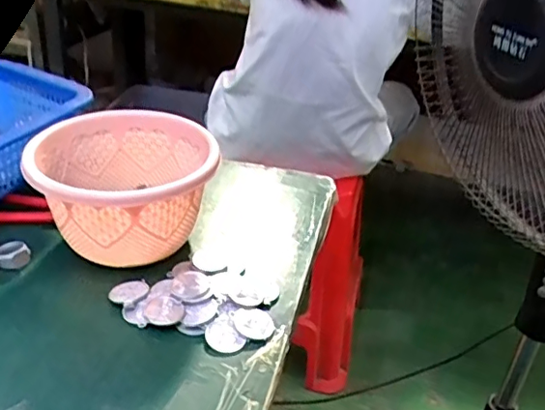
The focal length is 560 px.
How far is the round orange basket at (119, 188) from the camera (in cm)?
46.6
